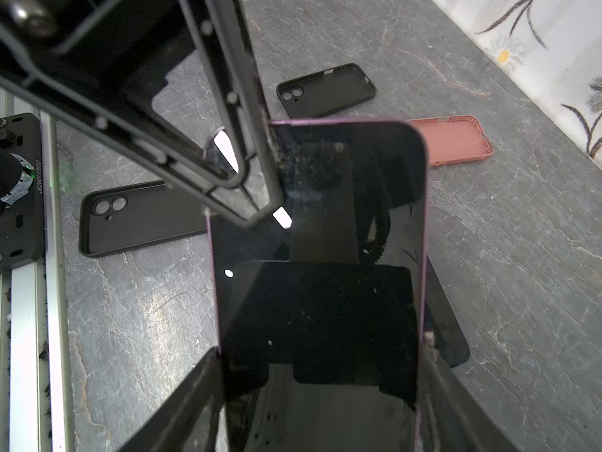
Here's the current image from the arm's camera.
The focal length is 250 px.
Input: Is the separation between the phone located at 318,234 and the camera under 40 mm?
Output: No.
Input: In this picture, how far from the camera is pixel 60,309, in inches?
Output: About 10.8 in from the camera.
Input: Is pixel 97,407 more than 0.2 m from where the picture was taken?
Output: Yes.
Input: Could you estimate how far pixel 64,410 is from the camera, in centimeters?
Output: 24.2 cm, roughly.
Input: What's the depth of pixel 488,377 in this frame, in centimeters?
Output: Somewhere near 25.1 cm.
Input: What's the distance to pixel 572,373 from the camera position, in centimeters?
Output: I'd say 25.2 cm.
